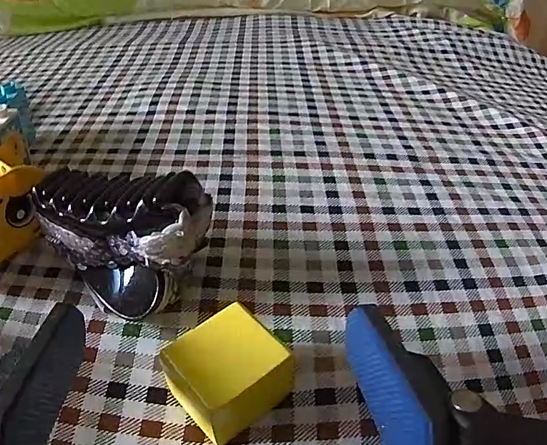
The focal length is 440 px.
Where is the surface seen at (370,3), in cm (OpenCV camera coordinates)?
(12.0, -25.0, 45.7)

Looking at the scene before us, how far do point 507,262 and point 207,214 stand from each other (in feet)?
0.460

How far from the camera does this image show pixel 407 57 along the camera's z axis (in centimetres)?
37.9

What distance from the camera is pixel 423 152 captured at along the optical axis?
0.254 metres

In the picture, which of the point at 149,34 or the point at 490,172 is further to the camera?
the point at 149,34

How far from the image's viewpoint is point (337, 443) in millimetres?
120

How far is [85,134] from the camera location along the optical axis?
25.7cm

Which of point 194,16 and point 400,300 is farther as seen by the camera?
point 194,16

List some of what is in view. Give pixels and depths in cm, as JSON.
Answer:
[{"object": "yellow cube", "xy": [229, 369], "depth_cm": 11.1}, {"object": "woven checked tablecloth", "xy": [422, 159], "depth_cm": 24.8}]

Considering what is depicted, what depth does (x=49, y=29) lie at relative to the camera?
432mm

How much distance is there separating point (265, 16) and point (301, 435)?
43.8 centimetres

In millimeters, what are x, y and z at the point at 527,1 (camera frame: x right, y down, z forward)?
(341, -273, 448)

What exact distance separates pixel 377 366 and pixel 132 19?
471 millimetres

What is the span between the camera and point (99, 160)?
0.233 metres

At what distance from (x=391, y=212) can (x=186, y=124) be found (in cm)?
13.8

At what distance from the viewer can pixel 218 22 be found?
0.445 m

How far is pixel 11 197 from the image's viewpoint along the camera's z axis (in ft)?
0.514

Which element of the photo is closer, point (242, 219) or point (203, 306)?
point (203, 306)
